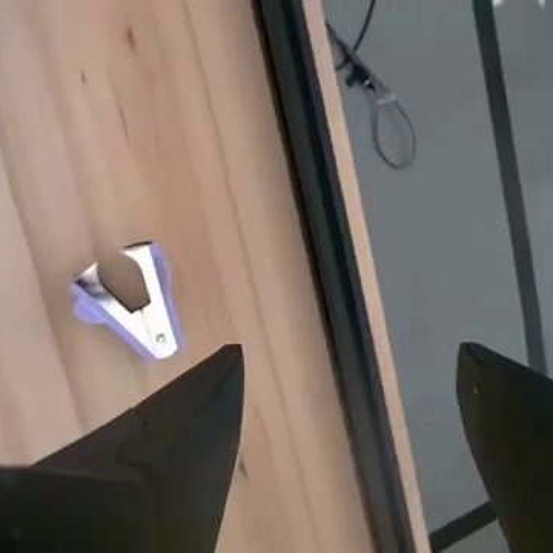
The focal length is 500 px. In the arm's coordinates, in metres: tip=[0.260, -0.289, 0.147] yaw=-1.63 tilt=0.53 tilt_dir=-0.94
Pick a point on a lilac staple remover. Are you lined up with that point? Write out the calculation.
Lilac staple remover: pixel (154, 320)
Spot straight below the gripper: (193, 304)
Gap right in the image ≈ -0.025 m
Gap up in the image ≈ -0.004 m
Image right, in the arm's axes = (cos(yaw), sin(yaw)) = (cos(-1.63), sin(-1.63)) = (-0.059, -0.998)
Image up, in the arm's axes = (-sin(yaw), cos(yaw)) = (0.998, -0.059)
Move = gap right × image right + gap up × image up = -0.025 × (-0.059, -0.998) + (-0.004) × (0.998, -0.059) = (-0.003, 0.025) m
Goal = tip + move = (0.260, -0.289) + (-0.003, 0.025) = (0.257, -0.264) m
Length of the move = √((-0.003)² + 0.025²) = 0.025 m
Lined up (within 0.02 m)? 0.025 ≥ 0.02, so no
